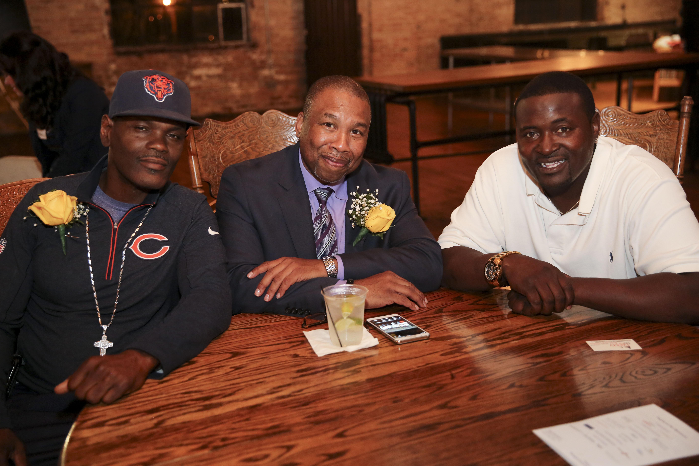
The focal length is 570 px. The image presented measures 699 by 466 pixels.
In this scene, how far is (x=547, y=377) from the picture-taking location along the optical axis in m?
1.26

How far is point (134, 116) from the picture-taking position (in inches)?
67.2

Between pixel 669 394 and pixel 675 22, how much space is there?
1499 cm

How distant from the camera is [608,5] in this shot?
13405mm

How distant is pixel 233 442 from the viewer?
107cm

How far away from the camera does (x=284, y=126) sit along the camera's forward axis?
9.39 ft

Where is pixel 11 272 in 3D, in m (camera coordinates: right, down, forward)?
(-0.97, 0.11, 1.62)

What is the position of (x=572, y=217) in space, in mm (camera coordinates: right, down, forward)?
(743, -51, 1906)

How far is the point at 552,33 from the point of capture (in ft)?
41.0

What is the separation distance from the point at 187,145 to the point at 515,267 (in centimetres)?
223

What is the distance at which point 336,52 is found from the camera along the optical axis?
35.3 feet

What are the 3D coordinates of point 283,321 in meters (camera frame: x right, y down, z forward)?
(-0.19, 0.25, 1.62)

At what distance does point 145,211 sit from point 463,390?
43.4 inches

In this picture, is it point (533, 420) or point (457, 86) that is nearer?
point (533, 420)

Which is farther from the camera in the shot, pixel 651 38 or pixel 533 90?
pixel 651 38

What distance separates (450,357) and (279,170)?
3.40ft

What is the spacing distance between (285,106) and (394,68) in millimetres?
2455

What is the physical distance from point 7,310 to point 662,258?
6.15 ft

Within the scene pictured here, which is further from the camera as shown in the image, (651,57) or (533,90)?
(651,57)

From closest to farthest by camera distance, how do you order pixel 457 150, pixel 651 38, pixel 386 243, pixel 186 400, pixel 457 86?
1. pixel 186 400
2. pixel 386 243
3. pixel 457 86
4. pixel 457 150
5. pixel 651 38

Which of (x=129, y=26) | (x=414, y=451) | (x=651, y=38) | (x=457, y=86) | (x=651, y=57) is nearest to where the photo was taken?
(x=414, y=451)

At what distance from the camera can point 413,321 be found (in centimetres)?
158

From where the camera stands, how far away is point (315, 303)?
66.7 inches
